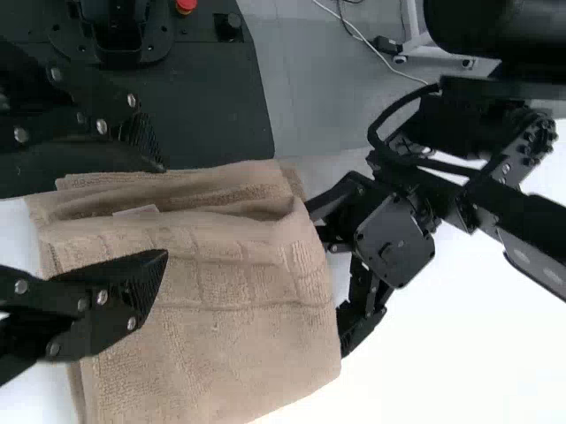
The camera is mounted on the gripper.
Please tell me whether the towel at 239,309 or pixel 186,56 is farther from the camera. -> pixel 186,56
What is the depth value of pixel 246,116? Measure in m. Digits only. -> 0.788
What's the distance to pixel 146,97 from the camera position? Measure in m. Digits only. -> 0.692
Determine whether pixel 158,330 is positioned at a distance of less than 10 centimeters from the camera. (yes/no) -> No.
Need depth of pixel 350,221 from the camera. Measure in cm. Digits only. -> 24.8
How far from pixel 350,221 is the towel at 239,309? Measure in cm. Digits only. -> 10.5
